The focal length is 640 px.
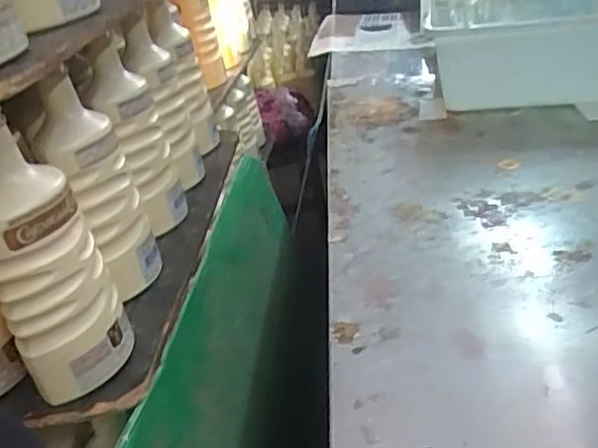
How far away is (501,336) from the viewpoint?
562mm

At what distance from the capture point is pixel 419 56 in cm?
110.9

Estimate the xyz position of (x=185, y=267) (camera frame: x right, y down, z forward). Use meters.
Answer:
(-0.122, 0.047, 0.697)

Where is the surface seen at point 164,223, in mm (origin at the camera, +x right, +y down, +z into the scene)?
(-151, -1, 729)

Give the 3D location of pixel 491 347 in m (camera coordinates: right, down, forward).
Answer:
(0.168, 0.108, 0.552)

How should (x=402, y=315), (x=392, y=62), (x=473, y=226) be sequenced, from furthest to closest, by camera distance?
(x=392, y=62)
(x=473, y=226)
(x=402, y=315)

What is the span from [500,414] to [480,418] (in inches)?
0.64

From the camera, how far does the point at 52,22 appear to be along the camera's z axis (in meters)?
0.492

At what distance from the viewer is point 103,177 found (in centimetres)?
58.4

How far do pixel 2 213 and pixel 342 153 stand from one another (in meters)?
0.522

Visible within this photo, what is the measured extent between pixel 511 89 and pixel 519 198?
346 millimetres

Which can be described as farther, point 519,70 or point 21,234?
point 519,70

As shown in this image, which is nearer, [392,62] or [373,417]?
[373,417]

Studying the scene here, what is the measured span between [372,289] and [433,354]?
0.346 feet

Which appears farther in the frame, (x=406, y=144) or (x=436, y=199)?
(x=406, y=144)

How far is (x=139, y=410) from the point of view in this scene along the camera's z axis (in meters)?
0.529

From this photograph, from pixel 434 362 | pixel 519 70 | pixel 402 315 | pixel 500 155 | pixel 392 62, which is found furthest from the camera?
pixel 392 62

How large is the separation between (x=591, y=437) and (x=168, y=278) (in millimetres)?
426

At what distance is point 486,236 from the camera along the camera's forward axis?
0.692m

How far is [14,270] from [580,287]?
0.491m

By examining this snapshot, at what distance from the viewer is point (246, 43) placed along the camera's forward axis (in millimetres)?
1165

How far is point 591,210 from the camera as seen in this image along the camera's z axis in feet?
2.310

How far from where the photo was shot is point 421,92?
1027mm
